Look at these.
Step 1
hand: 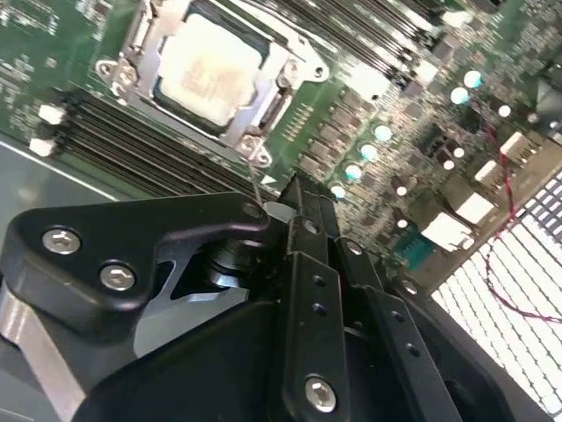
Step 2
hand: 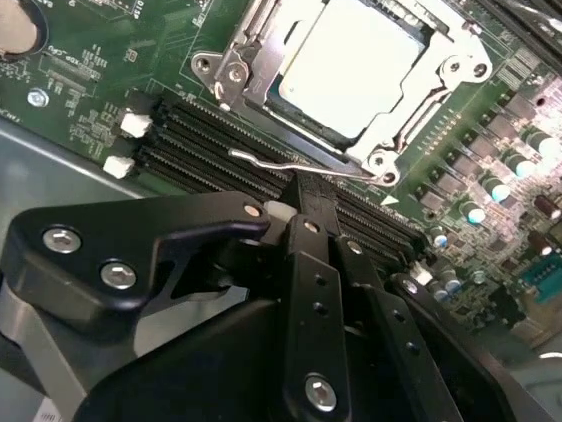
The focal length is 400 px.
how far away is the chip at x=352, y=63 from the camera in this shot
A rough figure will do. 15 centimeters.
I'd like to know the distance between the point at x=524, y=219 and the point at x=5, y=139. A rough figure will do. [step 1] 28 centimeters.
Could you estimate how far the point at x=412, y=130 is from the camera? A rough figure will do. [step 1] 22 centimeters.
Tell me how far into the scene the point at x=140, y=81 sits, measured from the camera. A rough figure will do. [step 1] 20 centimeters.
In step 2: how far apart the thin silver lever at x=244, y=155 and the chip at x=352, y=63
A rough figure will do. 6 centimeters.
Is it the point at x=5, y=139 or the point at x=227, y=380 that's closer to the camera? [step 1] The point at x=227, y=380.
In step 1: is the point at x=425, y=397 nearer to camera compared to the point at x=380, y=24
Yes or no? Yes.
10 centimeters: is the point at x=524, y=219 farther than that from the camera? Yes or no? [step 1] Yes.
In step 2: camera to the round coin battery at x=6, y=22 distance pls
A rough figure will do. 14 centimeters.
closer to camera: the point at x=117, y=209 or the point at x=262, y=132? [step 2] The point at x=117, y=209.
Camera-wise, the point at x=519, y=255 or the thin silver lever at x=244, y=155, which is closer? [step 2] The thin silver lever at x=244, y=155.
